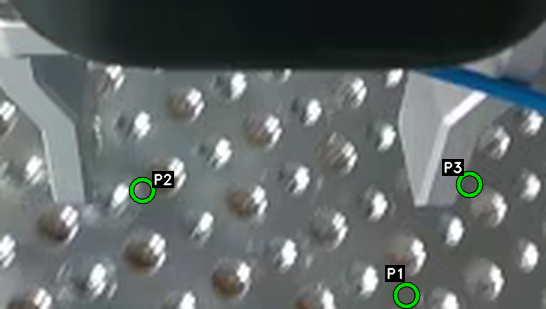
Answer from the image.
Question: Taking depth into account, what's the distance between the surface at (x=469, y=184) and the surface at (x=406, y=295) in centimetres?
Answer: 3.7 cm

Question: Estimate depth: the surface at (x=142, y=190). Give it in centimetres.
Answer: 20.4 cm

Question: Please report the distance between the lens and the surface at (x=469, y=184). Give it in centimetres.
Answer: 23.5 cm

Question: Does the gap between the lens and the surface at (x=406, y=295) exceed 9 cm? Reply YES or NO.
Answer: YES

